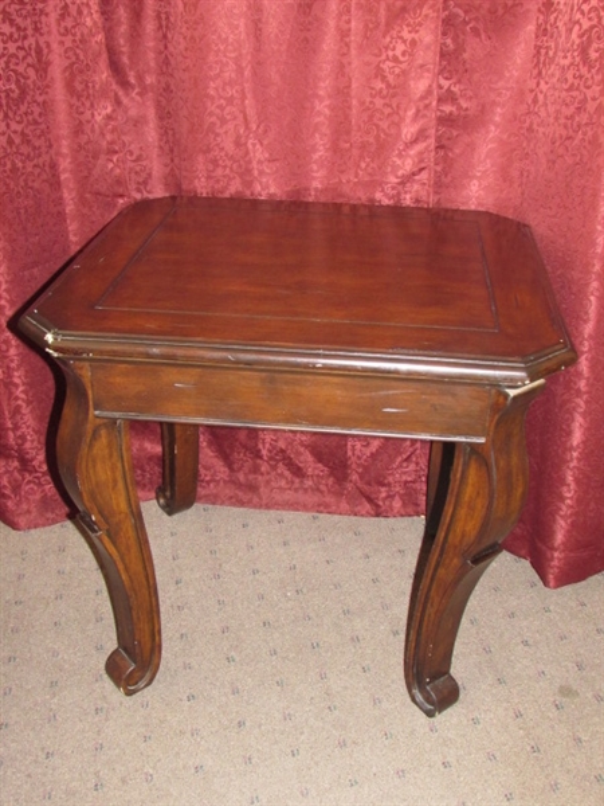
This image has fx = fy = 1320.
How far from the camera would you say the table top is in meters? 1.68
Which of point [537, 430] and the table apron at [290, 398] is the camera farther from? point [537, 430]
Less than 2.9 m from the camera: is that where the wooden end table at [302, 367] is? yes
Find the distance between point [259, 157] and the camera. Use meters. 2.01
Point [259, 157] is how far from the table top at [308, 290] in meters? 0.41
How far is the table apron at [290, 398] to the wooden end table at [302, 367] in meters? 0.07
